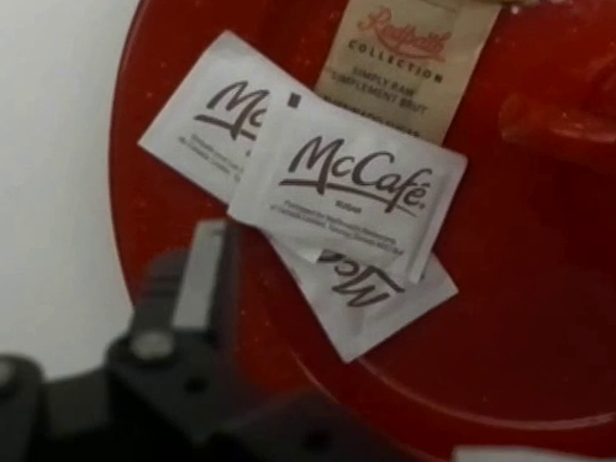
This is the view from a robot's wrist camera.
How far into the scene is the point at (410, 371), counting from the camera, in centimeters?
30.0 cm

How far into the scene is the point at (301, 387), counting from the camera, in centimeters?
29.1 cm

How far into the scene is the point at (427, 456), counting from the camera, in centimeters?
30.0 cm

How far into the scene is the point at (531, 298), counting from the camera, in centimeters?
29.5 cm

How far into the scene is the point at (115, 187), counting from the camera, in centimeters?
26.6 cm

